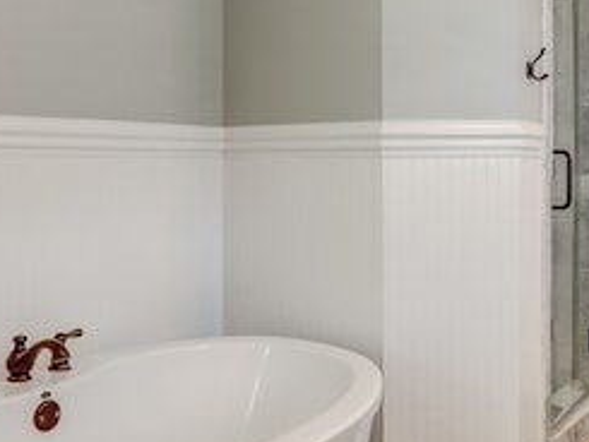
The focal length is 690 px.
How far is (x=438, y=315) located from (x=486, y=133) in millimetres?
585

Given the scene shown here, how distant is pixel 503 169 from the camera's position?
216cm

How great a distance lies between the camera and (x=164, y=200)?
2.34 metres

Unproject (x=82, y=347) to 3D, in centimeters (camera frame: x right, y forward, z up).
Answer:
(-65, 214, -38)

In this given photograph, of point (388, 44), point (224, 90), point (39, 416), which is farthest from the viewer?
point (224, 90)

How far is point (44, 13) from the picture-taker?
192 cm

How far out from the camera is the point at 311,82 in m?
2.27

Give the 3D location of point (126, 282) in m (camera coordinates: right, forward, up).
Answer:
(-0.55, 2.24, -0.19)

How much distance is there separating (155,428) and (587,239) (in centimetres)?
197

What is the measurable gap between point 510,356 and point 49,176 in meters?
1.50

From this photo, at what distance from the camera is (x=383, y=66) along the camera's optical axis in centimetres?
211

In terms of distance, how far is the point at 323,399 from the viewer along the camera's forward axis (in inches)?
75.9

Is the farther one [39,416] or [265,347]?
[265,347]

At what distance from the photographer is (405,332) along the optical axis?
219 cm

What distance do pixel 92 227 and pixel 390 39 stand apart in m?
1.09

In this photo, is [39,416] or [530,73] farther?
[530,73]

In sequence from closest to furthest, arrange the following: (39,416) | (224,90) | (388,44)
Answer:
(39,416), (388,44), (224,90)

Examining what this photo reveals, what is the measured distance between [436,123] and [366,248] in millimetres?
446

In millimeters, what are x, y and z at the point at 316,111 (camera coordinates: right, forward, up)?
(70, 2272, 370)

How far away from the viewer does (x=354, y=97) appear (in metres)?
2.18

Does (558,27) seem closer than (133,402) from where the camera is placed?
No

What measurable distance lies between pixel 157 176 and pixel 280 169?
1.38 ft

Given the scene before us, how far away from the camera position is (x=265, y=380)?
211 cm
